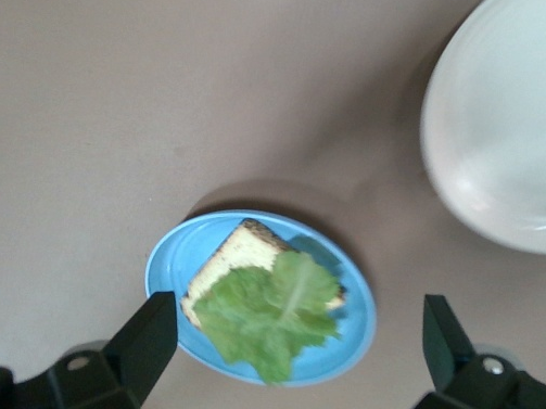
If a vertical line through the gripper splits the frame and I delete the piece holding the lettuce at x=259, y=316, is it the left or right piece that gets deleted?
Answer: left
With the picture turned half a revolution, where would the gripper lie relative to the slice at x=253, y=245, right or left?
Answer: left
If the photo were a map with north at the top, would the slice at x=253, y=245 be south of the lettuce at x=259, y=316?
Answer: no
